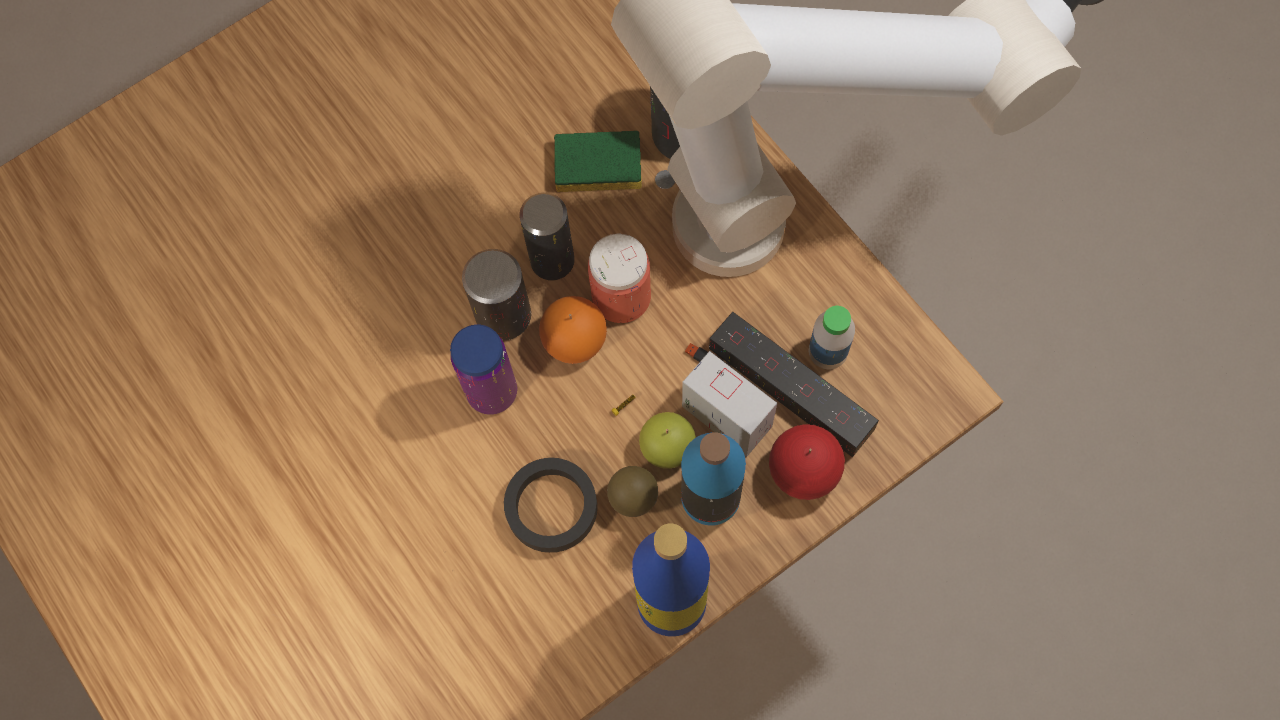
Question: Is point (751, 69) set back farther from the camera than the sponge seen at (597, 161)? (yes/no)
Answer: no

Question: i need the depth for point (613, 259)
Reply in plain English.
Answer: Roughly 1.61 m from the viewpoint.

Question: What distance is the can seen at (497, 292) from the camera at? Reply in plain English.
Answer: 1.59 m, roughly.

Question: Estimate, in the real 3D scene, the distance from the coin seen at (664, 180) to the sponge seen at (597, 161). Reply in plain English.
Answer: 0.09 m or so.

Question: Is point (609, 490) less than 3 m away from where the picture was taken? (yes/no)
Answer: yes

Question: the coin seen at (664, 180) further than 1 m from cam
(yes/no)
Answer: yes

Question: I want to know how far point (875, 431) is from the can seen at (497, 292). Reply in plain English.
Answer: I get 0.46 m.

